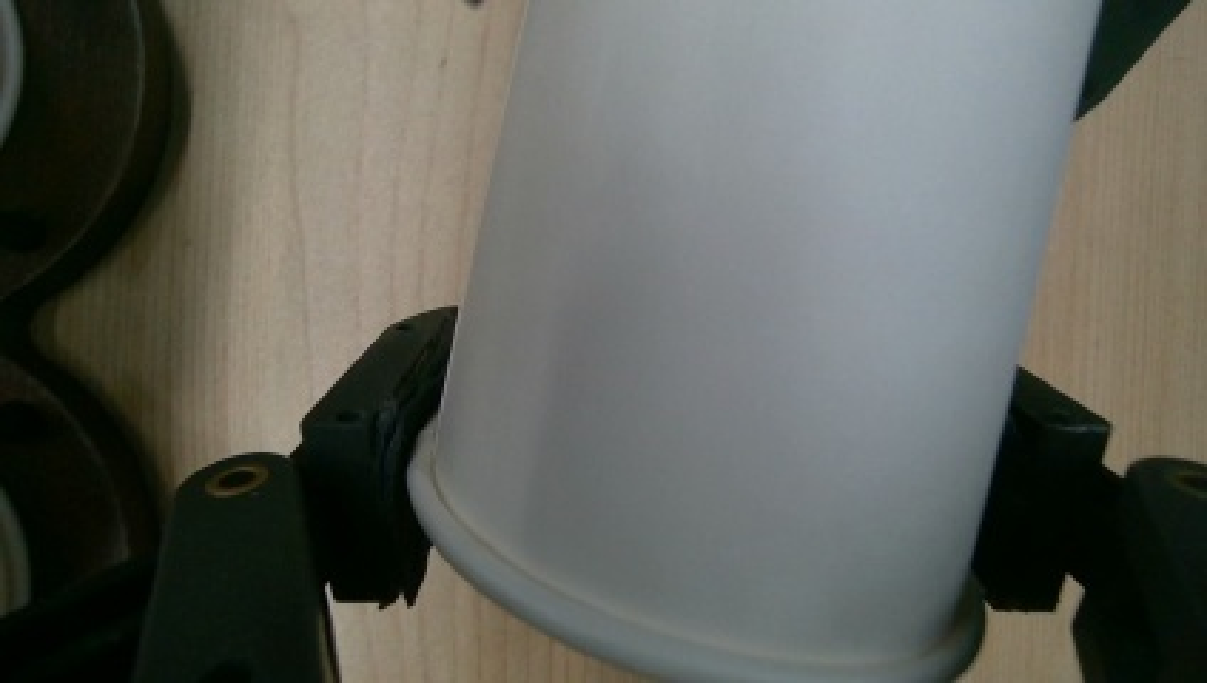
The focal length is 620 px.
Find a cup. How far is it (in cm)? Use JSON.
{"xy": [741, 311], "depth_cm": 4.8}
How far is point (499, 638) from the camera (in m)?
0.144
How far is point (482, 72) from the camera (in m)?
0.143
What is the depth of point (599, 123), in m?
0.052
